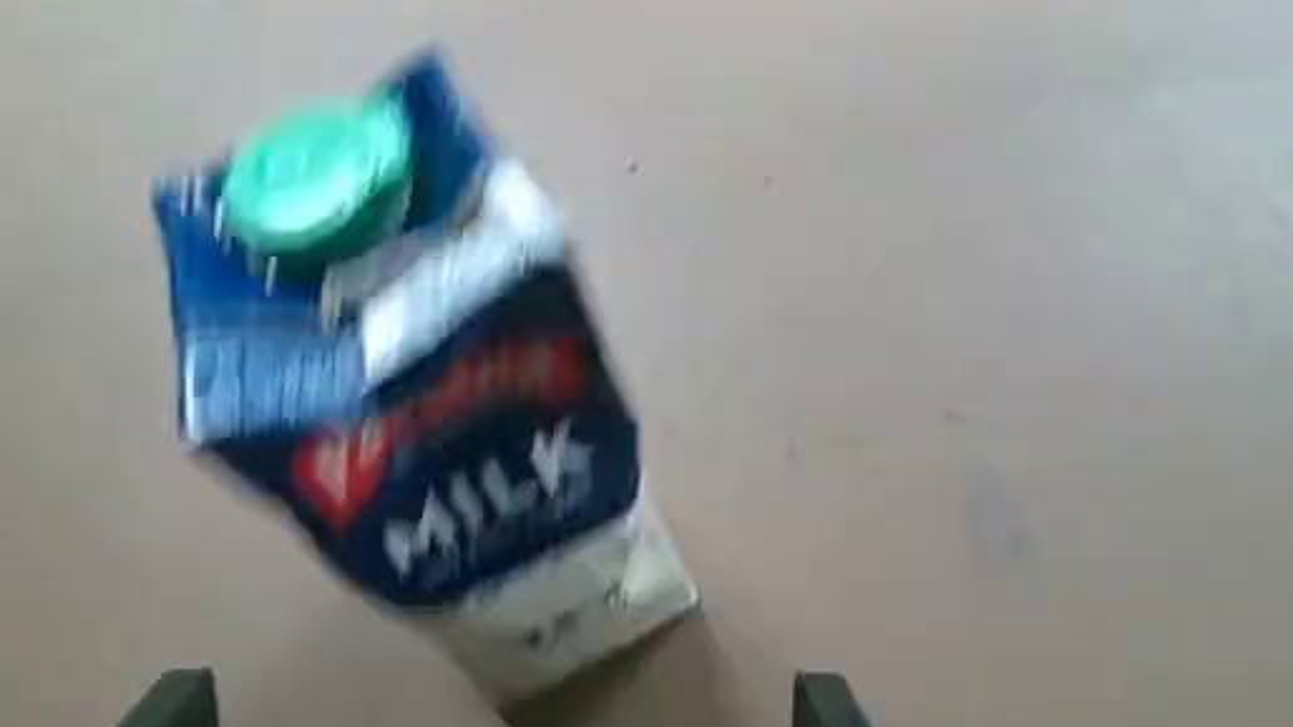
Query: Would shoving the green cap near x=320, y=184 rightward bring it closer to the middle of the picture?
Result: Yes.
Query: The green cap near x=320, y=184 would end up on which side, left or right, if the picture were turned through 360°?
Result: Left.
